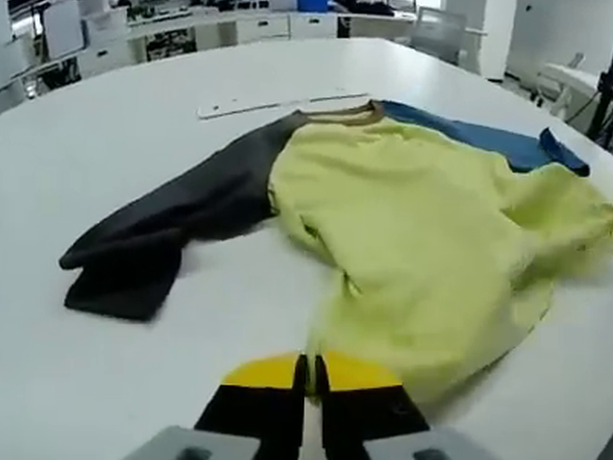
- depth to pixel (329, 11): 2.190 m
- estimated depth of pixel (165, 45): 3.753 m
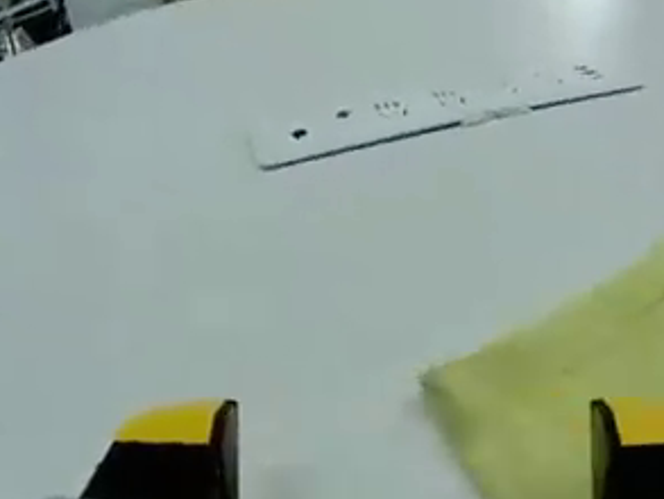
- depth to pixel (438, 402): 0.151 m
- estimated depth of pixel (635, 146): 0.244 m
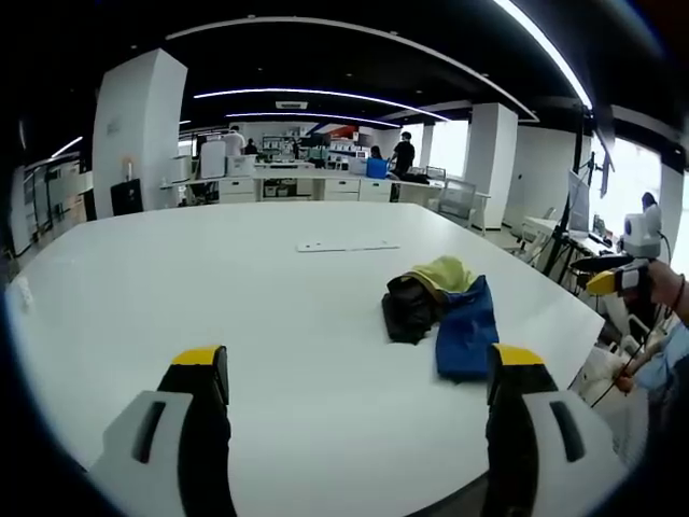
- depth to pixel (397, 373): 0.266 m
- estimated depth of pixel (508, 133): 3.314 m
